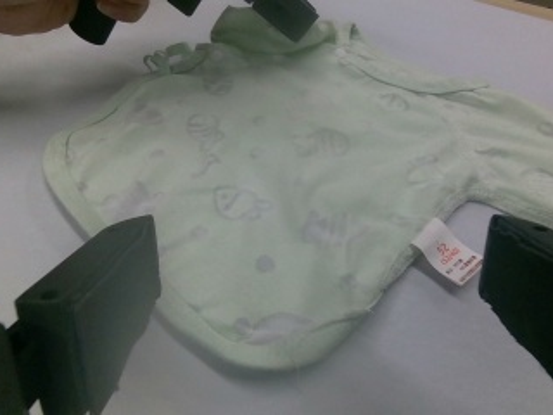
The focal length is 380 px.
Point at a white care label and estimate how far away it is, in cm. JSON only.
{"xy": [448, 251], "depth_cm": 16.1}
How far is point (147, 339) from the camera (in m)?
0.137
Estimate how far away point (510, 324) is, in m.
0.085
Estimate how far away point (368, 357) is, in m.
0.133
